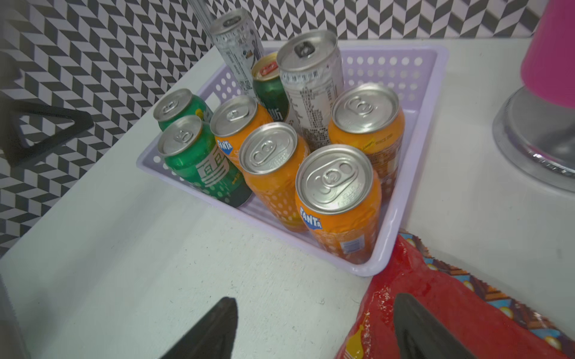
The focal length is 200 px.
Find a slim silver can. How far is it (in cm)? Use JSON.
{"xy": [310, 55], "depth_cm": 17.4}
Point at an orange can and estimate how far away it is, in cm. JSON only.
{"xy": [338, 188], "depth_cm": 14.1}
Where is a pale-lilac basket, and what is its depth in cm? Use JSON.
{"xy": [408, 69], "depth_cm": 25.2}
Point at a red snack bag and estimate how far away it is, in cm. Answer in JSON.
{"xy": [494, 324], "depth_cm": 14.2}
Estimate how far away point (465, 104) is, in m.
0.280
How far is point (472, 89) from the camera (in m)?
0.290
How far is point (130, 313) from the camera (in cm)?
25.8
